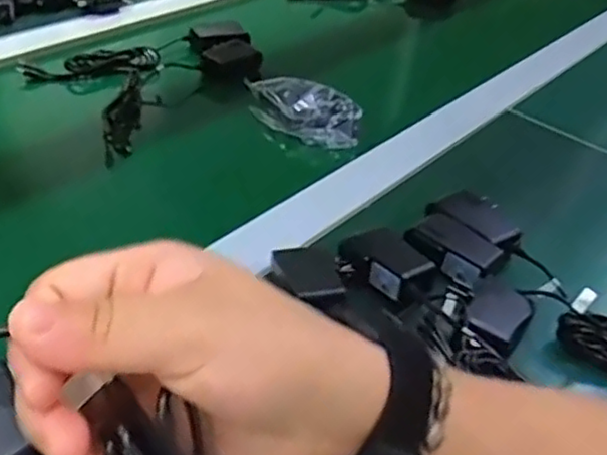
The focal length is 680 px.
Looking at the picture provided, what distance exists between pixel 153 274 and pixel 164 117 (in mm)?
676

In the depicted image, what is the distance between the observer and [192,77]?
0.826 m

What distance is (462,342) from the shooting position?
471 mm

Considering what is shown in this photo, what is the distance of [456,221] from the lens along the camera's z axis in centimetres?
59.4

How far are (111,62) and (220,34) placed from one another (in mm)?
160

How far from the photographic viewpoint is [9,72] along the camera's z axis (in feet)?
2.494

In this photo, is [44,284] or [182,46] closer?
[44,284]

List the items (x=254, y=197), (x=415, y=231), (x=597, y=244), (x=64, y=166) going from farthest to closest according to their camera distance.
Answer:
1. (x=254, y=197)
2. (x=64, y=166)
3. (x=597, y=244)
4. (x=415, y=231)

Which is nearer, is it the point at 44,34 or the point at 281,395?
the point at 281,395

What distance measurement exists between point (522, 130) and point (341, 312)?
16.62 inches

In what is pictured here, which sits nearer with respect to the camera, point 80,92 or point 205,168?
point 80,92

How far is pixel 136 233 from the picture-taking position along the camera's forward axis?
92.7 cm

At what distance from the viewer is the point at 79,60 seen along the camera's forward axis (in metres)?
0.787

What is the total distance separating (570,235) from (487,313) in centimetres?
32.4

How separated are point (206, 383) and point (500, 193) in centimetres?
66.8

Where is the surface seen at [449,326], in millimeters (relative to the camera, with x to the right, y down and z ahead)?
(99, 67, 481)

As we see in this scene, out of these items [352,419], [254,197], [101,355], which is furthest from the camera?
[254,197]

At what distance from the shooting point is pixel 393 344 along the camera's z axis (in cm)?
47.4

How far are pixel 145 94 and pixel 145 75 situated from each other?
0.075ft

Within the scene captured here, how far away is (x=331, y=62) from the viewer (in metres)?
1.266

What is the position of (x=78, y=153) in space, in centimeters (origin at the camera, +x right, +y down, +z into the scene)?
(-28.1, -9.3, 83.5)

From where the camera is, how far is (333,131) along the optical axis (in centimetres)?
72.4

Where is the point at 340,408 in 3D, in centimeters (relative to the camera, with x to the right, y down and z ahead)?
(1.1, 5.4, 21.2)
